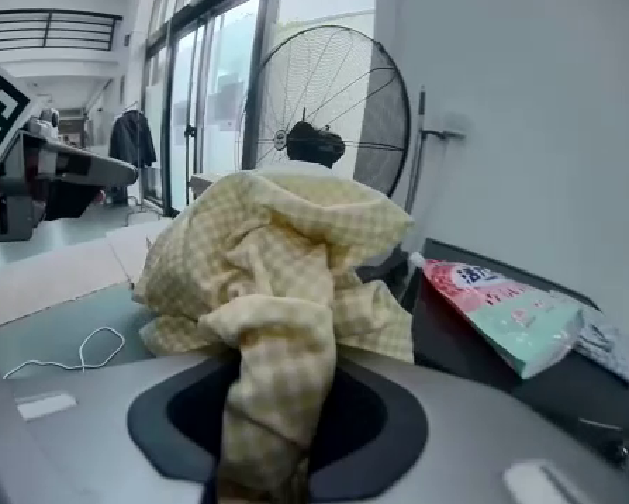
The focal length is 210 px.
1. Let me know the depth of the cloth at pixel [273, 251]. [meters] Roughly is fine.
0.10 meters or so.
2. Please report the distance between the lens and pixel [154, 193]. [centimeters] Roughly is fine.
280 centimeters from the camera.
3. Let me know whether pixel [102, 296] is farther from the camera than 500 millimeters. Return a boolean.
True
